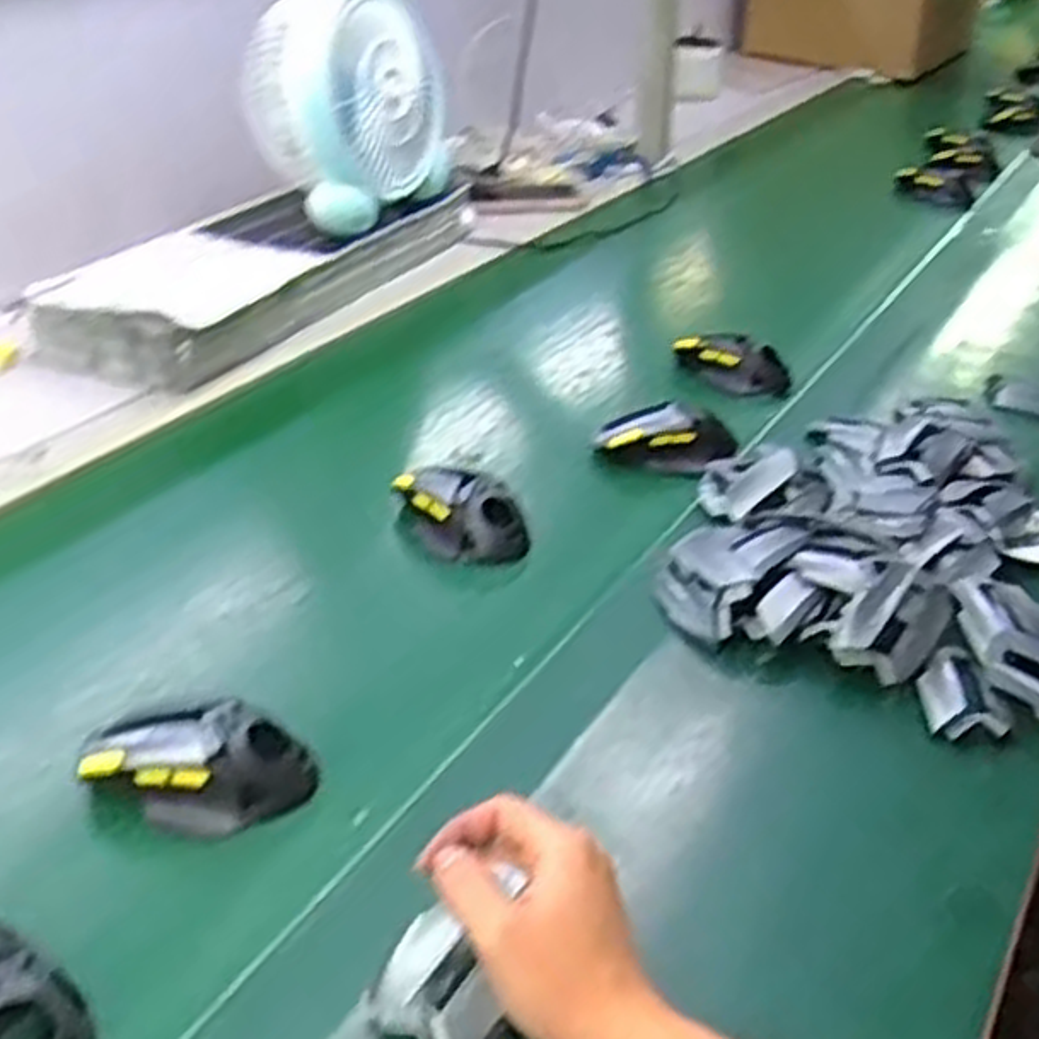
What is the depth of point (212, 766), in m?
0.593
